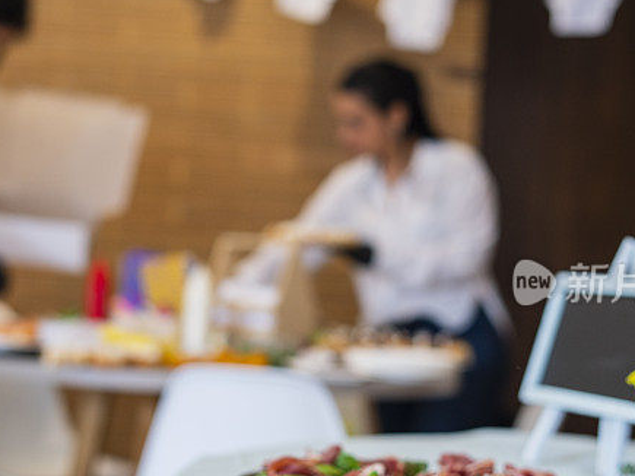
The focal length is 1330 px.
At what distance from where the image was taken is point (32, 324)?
302 centimetres

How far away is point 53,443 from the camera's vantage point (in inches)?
137

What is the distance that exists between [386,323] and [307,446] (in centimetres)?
200

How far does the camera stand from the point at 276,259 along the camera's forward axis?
3255 millimetres

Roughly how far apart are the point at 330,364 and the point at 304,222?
1123mm

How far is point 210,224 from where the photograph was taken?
450 centimetres

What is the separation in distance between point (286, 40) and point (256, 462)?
10.7 ft

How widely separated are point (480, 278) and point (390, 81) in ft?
1.85

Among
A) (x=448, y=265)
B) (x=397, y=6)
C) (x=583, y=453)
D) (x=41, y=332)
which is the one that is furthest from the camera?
(x=397, y=6)

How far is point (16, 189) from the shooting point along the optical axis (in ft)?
12.3

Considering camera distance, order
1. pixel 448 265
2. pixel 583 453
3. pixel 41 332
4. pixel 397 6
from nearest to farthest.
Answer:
pixel 583 453 < pixel 41 332 < pixel 448 265 < pixel 397 6

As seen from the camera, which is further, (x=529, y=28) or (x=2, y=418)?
(x=529, y=28)

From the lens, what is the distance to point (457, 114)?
180 inches

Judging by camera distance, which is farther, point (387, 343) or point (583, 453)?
point (387, 343)

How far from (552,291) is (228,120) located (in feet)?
10.2

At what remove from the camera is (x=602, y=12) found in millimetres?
4071

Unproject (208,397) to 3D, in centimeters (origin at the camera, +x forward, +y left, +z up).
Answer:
(225, 19, -27)

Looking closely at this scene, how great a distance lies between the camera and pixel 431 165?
136 inches

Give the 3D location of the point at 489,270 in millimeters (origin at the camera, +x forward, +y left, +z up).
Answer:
(4907, -631, -121)

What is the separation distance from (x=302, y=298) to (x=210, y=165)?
5.06ft

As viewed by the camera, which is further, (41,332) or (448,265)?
(448,265)

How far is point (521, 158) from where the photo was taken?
189 inches

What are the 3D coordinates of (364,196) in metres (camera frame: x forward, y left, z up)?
(3.68, -0.13, 0.11)
